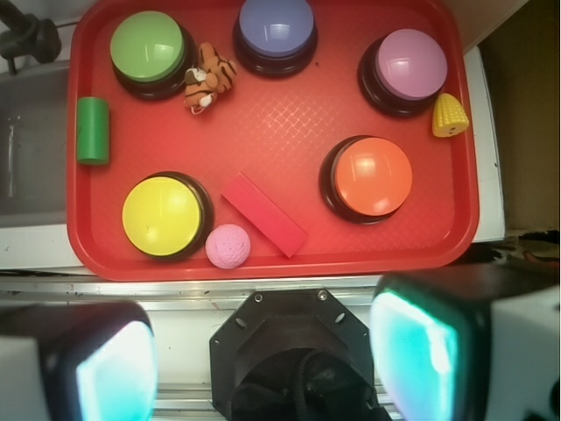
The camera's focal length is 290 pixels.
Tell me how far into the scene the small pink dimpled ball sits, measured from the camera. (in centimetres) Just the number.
26.0
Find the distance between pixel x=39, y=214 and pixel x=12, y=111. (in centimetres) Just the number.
12.2
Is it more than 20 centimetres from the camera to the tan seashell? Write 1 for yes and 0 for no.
Not visible.
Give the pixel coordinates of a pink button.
x=412, y=64
